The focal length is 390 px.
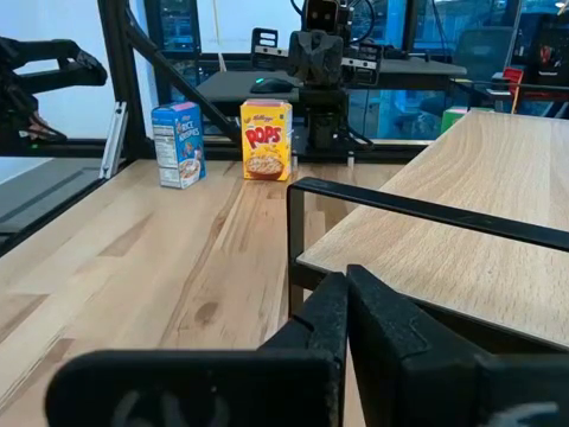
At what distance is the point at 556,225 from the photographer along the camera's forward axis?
0.174 meters

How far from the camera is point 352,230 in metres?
0.171

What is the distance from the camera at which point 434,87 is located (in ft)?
3.500

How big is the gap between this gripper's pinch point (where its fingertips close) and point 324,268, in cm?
4.7

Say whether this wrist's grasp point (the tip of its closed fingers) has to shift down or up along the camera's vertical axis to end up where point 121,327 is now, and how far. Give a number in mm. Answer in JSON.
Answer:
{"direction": "down", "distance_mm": 79}

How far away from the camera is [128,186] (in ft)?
2.087

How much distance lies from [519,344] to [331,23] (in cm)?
52.6

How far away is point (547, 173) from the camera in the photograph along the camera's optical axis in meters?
0.242

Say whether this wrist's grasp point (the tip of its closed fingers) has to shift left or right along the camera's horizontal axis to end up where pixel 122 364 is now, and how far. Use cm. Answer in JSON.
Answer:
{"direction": "left", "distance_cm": 3.4}

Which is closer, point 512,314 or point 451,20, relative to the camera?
point 512,314

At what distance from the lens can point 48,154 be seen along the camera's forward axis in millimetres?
788

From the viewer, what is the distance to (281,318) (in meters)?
0.344

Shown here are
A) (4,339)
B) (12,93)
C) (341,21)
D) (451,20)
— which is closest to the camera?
(4,339)

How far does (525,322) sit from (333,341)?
8.5 centimetres

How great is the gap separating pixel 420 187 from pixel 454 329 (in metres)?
0.117

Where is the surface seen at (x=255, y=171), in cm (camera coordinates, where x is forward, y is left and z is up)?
(65.1, 4.7, 7.1)

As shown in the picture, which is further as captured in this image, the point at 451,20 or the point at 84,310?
the point at 451,20

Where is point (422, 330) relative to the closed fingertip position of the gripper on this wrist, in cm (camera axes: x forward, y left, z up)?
(-4.3, -0.6, -0.2)

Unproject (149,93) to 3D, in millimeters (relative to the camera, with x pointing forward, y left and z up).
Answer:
(806, 273, 246)

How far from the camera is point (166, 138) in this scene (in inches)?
23.29

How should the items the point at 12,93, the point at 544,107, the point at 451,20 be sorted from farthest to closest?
the point at 451,20
the point at 544,107
the point at 12,93

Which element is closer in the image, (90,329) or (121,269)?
(90,329)

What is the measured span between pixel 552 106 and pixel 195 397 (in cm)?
277.6

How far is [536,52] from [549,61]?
8.3cm

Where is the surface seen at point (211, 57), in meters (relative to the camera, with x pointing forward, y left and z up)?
(3.354, 0.619, 1.343)

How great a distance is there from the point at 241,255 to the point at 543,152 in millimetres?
311

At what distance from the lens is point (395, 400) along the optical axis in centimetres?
6.2
